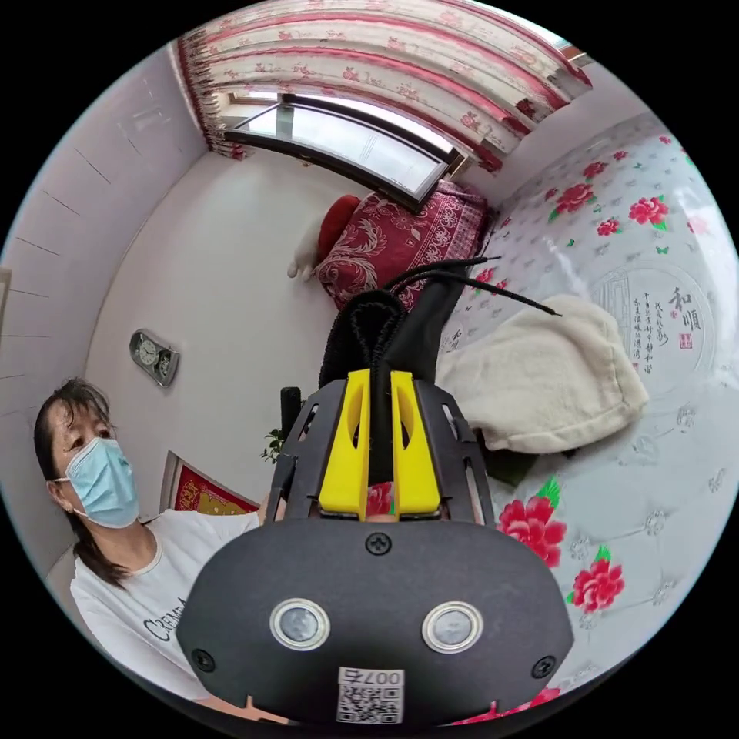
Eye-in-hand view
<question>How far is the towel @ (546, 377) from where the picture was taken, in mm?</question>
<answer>It's roughly 280 mm from the lens.</answer>
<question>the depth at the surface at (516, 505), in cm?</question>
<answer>Roughly 27.2 cm.</answer>
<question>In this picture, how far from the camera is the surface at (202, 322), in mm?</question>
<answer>Approximately 1022 mm.</answer>
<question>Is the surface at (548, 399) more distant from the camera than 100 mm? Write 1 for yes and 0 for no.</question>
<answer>1</answer>
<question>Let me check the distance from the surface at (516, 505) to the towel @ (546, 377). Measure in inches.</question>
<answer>About 8.5 in.</answer>
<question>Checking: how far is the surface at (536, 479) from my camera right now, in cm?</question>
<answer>26.4 cm from the camera.</answer>
